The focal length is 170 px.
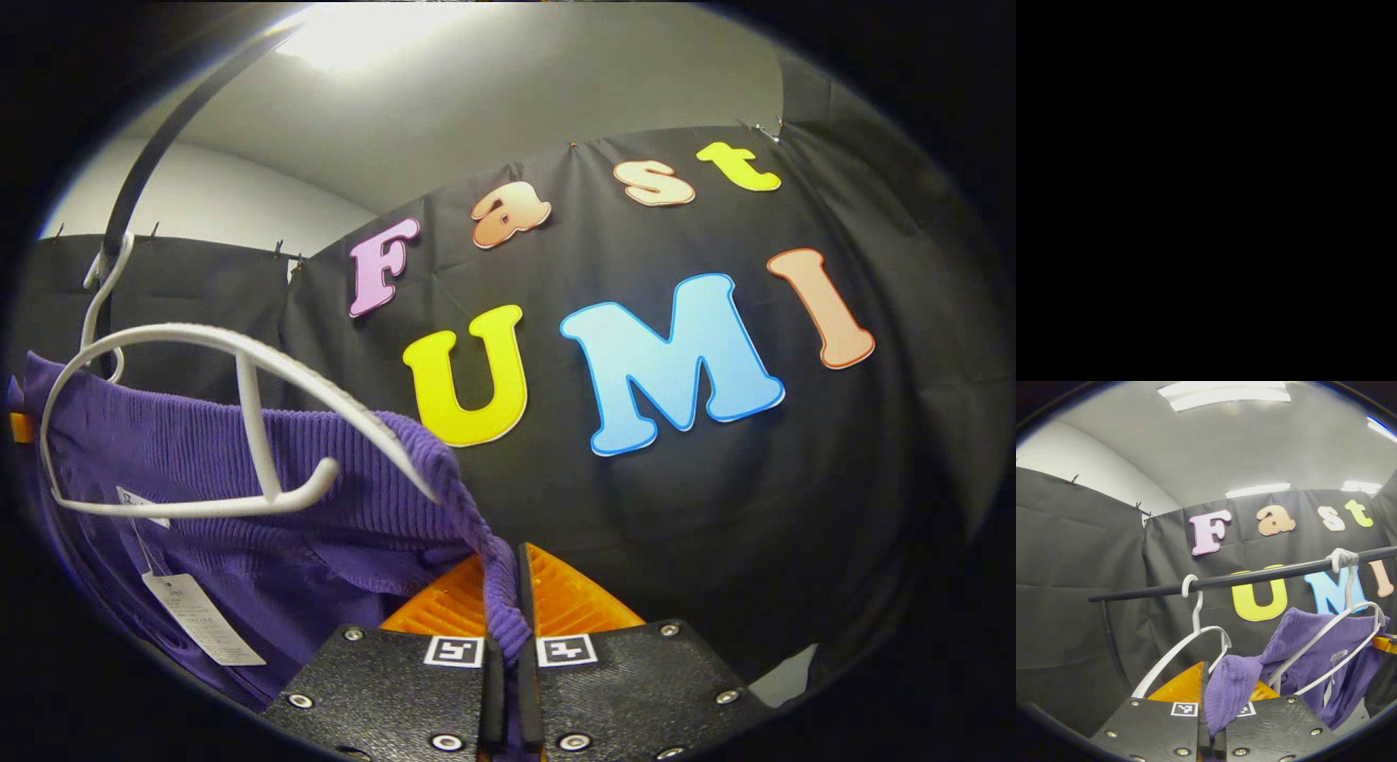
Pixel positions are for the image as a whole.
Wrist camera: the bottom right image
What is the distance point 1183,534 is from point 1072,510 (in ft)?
2.65

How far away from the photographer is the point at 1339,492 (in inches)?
36.01

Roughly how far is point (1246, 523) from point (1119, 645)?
1151 mm

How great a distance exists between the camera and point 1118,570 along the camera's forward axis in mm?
950

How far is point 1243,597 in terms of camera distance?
88.8 cm

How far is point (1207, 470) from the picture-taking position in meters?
2.23

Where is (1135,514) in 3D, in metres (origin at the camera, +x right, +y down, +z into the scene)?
(-0.604, -0.548, 1.273)

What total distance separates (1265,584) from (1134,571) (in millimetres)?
825

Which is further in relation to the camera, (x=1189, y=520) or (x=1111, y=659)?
(x=1189, y=520)

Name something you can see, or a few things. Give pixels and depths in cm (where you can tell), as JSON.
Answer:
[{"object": "black rail", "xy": [1267, 575], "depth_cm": 21.1}, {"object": "grey ceiling", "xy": [1240, 444]}, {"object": "white hanger", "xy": [1322, 633]}, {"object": "pale wall", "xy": [1081, 460]}, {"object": "purple garment", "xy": [1235, 688], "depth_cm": 7.8}]

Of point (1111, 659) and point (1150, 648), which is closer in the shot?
point (1111, 659)

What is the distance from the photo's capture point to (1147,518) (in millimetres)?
1338

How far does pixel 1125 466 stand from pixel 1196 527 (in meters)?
1.65

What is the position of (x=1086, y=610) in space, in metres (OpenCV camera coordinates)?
(-0.595, 0.214, 0.671)

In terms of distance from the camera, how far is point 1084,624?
621 mm

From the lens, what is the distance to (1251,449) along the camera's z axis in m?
1.70

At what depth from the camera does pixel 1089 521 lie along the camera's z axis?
84.0 cm

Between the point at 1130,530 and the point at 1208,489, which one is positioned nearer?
the point at 1130,530
